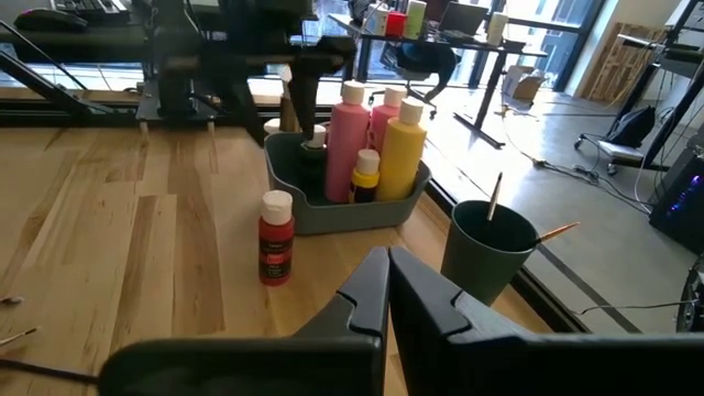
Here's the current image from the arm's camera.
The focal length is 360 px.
The spot at pixel (132, 179) vs the grey bin at (332, 208), which is nearer the lens? The grey bin at (332, 208).
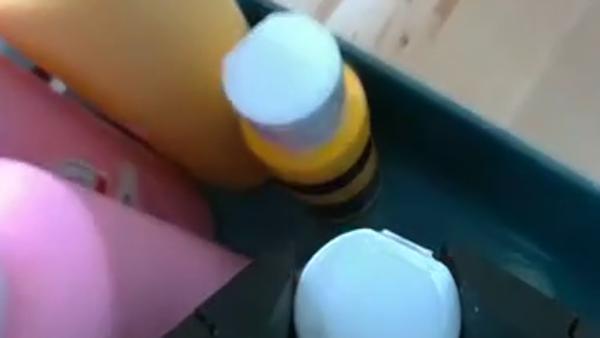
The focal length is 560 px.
The small pink white-capped bottle at (371, 319) vs the small yellow bottle at (299, 108), which is nearer the lens? The small pink white-capped bottle.
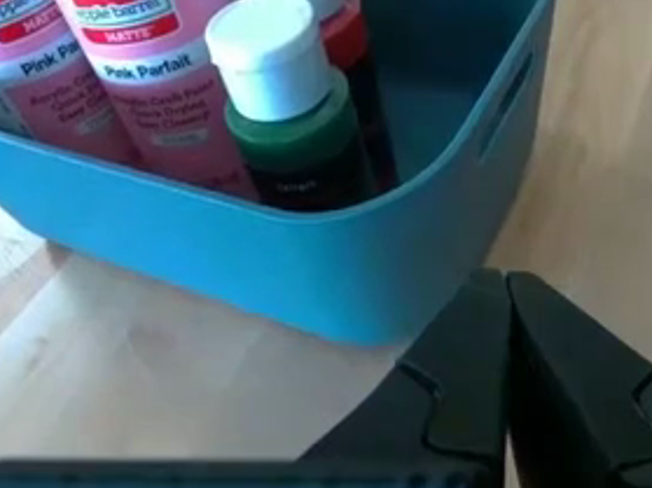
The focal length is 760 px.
The blue bin at (384, 267) vs the spot at pixel (384, 94), which is nearer the lens? The blue bin at (384, 267).
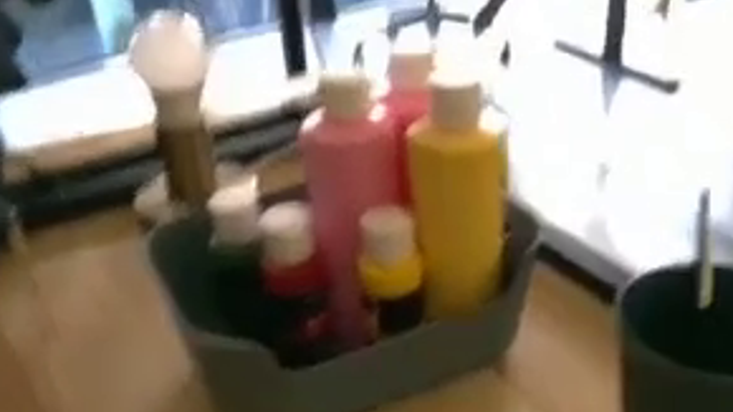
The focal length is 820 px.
The spot at pixel (650, 130) vs the yellow bottle at (458, 193), which is nearer the lens? The yellow bottle at (458, 193).
